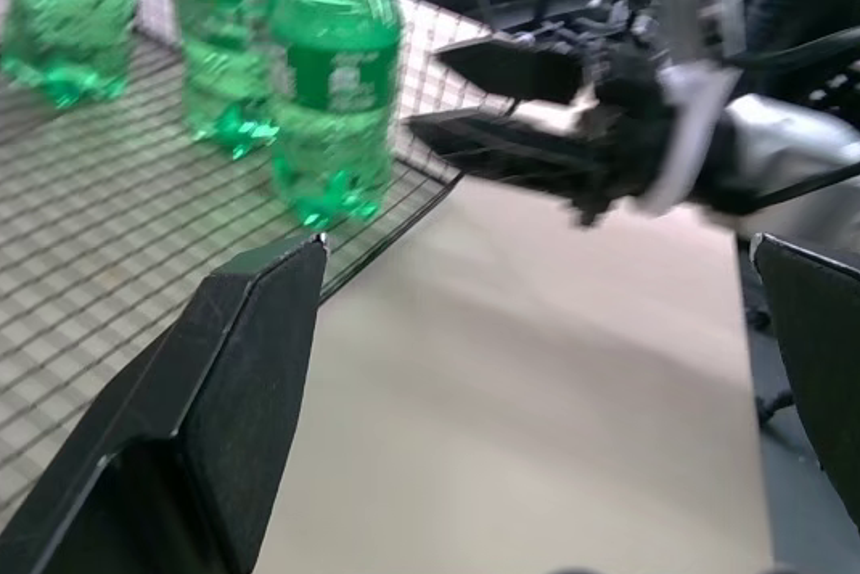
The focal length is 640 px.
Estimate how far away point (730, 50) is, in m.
0.25
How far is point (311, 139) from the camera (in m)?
0.30
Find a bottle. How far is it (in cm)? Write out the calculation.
Pixel: (335, 24)
Opposite edges: (277, 54), (397, 54)
Span in the image = 397 - 277 = 120 px
Physical span: about 5.3 cm
Distance = focal length * physical span / span in the image = 640 * 5.3 / 120 = 28.3 cm
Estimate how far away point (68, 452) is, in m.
0.06
